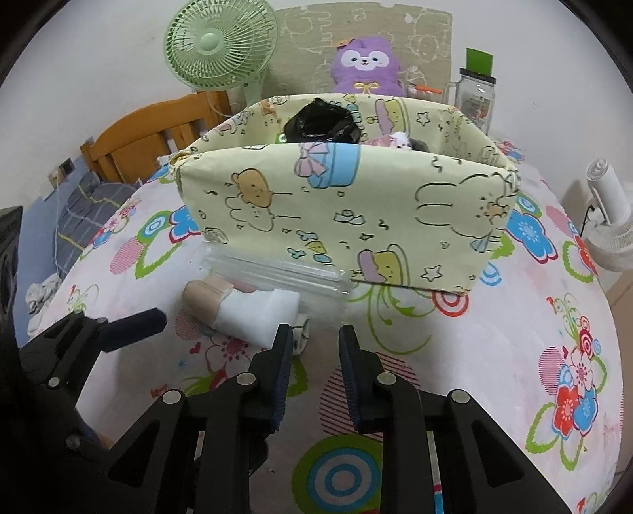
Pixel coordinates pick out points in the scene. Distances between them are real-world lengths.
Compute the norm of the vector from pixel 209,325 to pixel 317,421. 3.7 inches
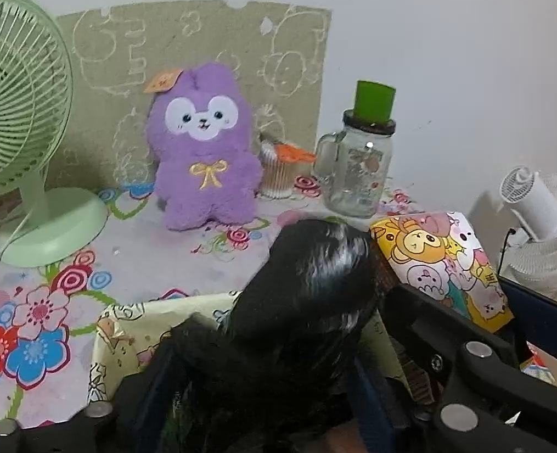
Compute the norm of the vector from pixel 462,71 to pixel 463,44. 2.2 inches
